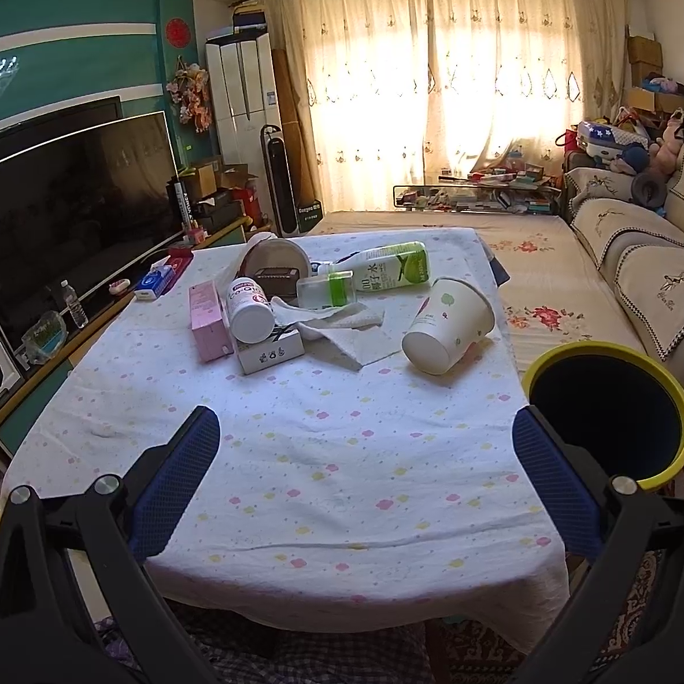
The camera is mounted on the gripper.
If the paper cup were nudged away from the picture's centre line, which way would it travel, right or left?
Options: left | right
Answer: right
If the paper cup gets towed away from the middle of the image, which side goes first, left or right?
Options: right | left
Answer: right
